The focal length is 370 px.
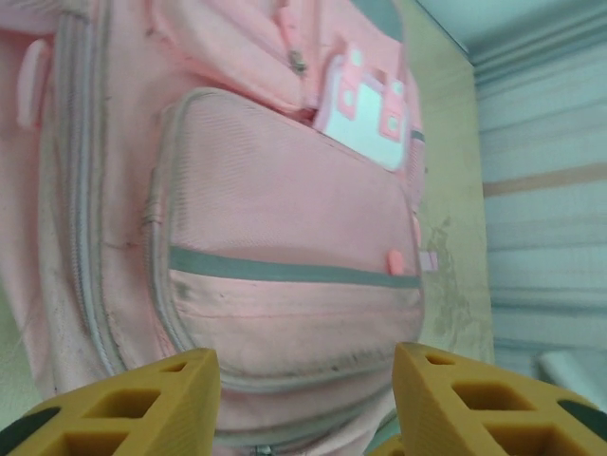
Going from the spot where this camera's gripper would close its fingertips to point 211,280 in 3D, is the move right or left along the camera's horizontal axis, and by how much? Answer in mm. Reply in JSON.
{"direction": "left", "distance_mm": 41}

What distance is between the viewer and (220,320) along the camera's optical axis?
171mm

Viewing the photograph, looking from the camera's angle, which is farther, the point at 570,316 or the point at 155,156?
the point at 570,316

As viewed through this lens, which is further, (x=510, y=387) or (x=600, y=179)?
(x=600, y=179)

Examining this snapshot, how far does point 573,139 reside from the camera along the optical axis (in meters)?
0.633

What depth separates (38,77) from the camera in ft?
0.525

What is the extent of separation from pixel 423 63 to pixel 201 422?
585 mm

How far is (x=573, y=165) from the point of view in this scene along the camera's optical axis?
0.629 meters

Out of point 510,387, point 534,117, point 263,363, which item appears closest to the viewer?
point 510,387

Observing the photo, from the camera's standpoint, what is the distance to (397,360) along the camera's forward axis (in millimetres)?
90

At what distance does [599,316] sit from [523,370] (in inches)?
6.07

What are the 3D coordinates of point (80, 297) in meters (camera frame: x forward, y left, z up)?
(0.144, 0.087, -0.028)

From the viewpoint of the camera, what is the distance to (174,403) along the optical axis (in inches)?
2.59

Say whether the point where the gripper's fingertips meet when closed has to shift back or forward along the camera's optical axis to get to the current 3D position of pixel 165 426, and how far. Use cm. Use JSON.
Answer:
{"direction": "back", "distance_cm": 3.3}

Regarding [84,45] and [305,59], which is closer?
[84,45]

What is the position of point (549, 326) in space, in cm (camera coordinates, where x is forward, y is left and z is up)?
(62.9, -43.0, -17.3)

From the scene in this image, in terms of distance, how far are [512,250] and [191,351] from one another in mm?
729

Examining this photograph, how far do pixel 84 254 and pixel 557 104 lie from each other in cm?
77.9

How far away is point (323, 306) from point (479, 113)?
682 millimetres

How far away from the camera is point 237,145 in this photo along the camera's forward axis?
7.59 inches

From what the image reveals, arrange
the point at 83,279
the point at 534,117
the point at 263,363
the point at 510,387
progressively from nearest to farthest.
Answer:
1. the point at 510,387
2. the point at 83,279
3. the point at 263,363
4. the point at 534,117

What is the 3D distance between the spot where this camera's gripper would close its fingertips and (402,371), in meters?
0.025

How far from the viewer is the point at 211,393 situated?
8.8cm

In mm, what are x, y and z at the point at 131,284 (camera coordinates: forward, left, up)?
(153, 70, -24)

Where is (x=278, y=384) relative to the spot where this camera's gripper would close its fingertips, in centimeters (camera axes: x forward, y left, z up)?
(8.9, 1.1, -4.4)

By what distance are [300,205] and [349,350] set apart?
0.093 m

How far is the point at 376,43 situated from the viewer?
1.059ft
